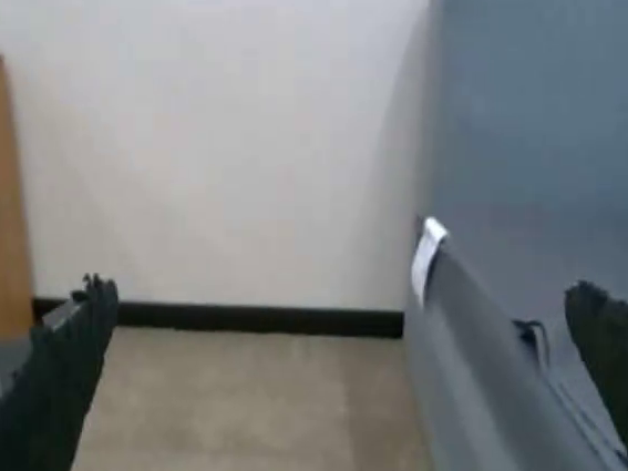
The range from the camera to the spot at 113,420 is 915 mm.
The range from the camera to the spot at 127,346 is 1122 mm.
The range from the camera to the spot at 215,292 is 1185 mm.
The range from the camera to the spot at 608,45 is 927 mm.
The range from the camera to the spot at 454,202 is 979 mm.
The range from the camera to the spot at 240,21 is 1060 mm.
